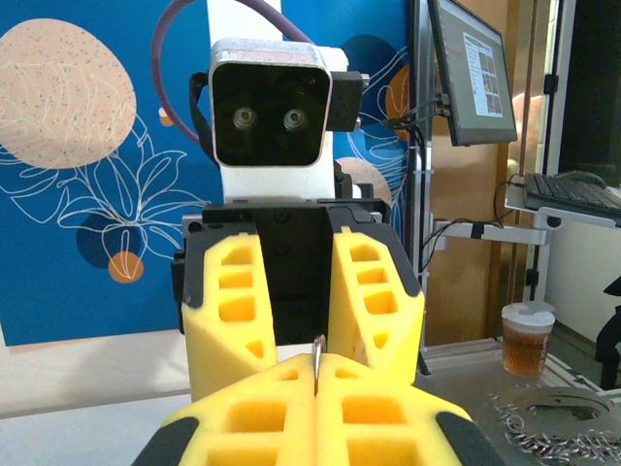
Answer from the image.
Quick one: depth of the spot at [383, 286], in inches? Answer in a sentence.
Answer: The depth of the spot at [383, 286] is 5.0 in.
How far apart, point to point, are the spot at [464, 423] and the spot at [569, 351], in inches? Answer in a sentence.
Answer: The spot at [569, 351] lies at a distance from the spot at [464, 423] of about 103.7 in.
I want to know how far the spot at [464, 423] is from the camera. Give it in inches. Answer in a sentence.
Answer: The distance between the lens and the spot at [464, 423] is 2.4 in.
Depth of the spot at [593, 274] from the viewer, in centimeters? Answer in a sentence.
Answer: The depth of the spot at [593, 274] is 216.9 cm.
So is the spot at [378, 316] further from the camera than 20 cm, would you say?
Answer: nope
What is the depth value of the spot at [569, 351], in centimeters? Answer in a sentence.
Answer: The camera is separated from the spot at [569, 351] by 215.9 cm.
